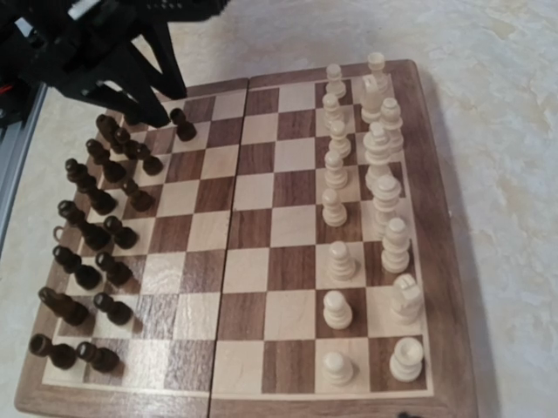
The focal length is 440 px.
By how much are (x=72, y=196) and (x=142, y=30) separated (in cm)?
17.8

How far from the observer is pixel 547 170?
0.298 meters

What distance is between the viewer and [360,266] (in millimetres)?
264

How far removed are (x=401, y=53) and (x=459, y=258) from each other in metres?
0.218

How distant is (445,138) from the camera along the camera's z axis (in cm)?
33.5

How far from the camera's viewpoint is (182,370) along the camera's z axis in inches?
9.86

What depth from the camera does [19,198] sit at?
408 mm

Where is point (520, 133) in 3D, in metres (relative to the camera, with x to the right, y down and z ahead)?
(0.194, -0.060, 0.322)

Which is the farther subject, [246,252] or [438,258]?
[246,252]

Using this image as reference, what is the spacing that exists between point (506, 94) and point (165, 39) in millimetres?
280

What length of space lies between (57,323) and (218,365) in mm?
127

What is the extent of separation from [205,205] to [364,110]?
13.6 cm

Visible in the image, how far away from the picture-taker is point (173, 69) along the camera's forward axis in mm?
321

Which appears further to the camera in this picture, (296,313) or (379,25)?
(379,25)

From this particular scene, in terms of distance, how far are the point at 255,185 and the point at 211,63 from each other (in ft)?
0.669

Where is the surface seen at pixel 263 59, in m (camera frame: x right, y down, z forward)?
(-0.012, -0.152, 0.439)

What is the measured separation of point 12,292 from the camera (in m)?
0.345

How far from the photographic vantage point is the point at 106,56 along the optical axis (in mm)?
258

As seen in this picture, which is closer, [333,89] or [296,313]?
[296,313]

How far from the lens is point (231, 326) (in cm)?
26.0

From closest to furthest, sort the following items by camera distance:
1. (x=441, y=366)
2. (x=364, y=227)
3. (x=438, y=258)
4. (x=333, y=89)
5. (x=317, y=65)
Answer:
(x=441, y=366), (x=438, y=258), (x=364, y=227), (x=333, y=89), (x=317, y=65)

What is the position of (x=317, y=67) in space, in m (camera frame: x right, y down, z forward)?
(0.041, -0.136, 0.413)

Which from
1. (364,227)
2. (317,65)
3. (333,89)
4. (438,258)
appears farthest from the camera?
(317,65)
